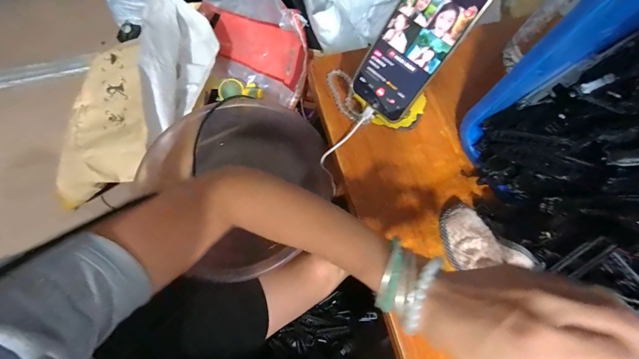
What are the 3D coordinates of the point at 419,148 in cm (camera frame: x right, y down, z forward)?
(13.7, -4.2, 38.3)

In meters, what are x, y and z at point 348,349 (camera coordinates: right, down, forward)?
(0.065, 0.379, 0.626)

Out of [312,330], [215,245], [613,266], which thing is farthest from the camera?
[312,330]

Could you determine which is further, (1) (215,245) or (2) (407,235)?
(1) (215,245)

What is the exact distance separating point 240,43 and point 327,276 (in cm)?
67.3

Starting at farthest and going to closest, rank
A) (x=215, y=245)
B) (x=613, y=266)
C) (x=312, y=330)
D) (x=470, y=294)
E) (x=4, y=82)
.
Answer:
1. (x=4, y=82)
2. (x=312, y=330)
3. (x=215, y=245)
4. (x=613, y=266)
5. (x=470, y=294)

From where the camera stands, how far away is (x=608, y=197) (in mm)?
286

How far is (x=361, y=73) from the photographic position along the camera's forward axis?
1.145 feet

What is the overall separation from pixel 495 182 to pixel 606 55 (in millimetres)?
180

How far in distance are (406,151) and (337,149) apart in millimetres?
94

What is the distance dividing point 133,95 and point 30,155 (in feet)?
2.705

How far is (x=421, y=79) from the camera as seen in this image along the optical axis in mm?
317

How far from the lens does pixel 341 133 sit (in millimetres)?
386

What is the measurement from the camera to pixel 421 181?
367 millimetres

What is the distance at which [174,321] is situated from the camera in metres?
0.433

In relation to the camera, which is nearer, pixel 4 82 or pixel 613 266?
pixel 613 266

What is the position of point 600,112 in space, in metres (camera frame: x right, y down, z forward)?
(0.303, -0.072, 0.303)

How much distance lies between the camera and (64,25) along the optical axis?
1243 mm

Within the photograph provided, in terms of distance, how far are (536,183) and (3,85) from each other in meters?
1.641

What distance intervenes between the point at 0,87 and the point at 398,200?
1503 millimetres

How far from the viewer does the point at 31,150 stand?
1116 mm

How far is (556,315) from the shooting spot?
155 millimetres

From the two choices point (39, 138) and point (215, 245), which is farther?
point (39, 138)
